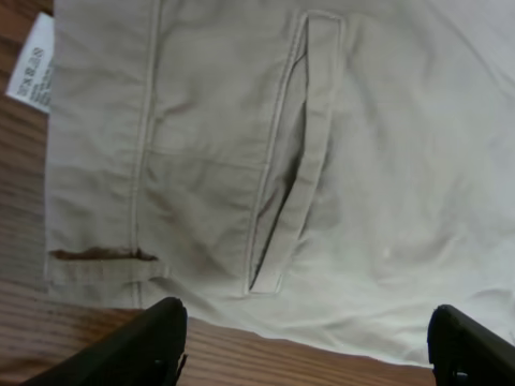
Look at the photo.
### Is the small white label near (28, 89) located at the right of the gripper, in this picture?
no

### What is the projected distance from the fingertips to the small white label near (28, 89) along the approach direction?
79 millimetres

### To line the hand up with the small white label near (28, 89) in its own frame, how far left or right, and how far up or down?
left by 118 millimetres; up by 48 millimetres

